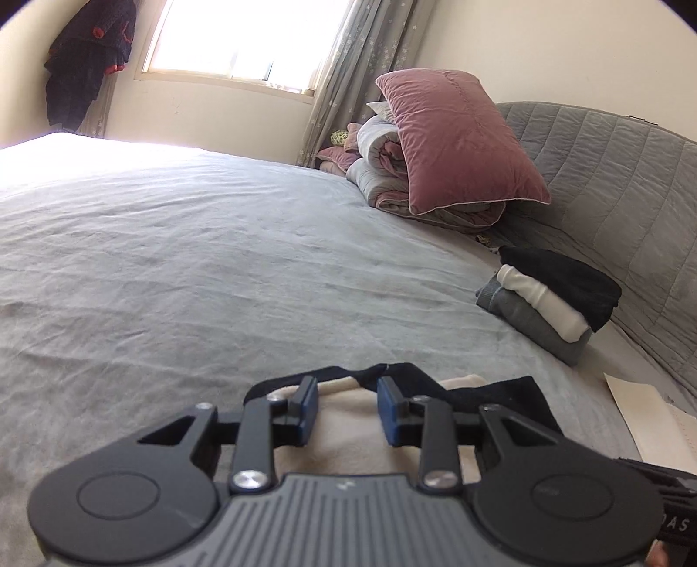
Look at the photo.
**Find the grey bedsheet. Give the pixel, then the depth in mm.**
x=218, y=271, 325 millimeters

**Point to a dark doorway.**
No dark doorway in view, so I can't say.

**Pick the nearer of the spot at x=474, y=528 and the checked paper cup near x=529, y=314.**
I'd need a view that shows the checked paper cup, and this one doesn't.

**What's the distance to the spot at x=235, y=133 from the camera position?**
2078 millimeters

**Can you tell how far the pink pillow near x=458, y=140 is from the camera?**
768 millimeters

